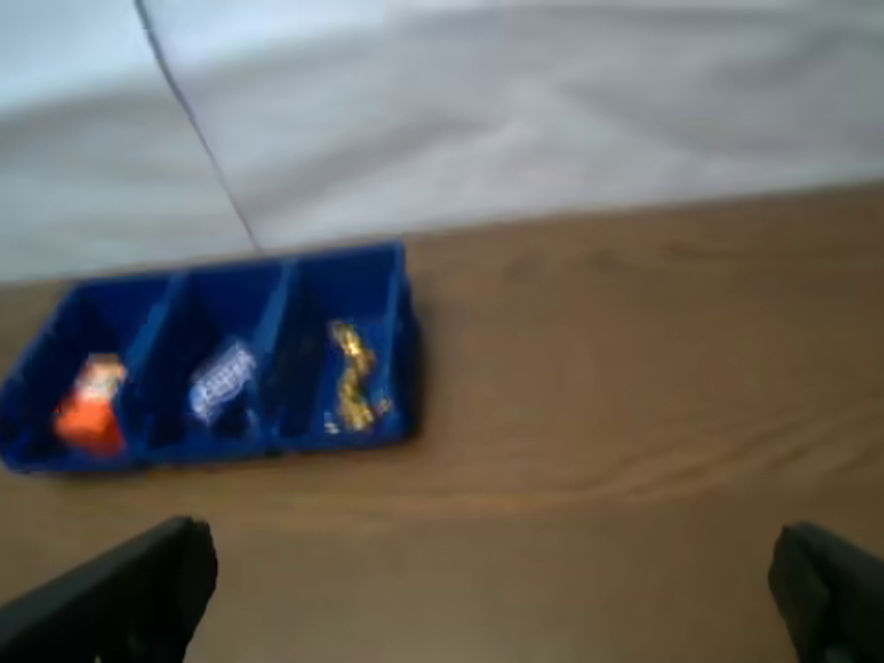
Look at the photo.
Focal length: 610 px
Operator: Left/right offset of the tray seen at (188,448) with respect to the end effector in cm?
Robot: Left 23.1 centimeters
Operator: How far does the TCP still need to travel forward to reach the level of the tray in cm?
Robot: 27.1 centimeters
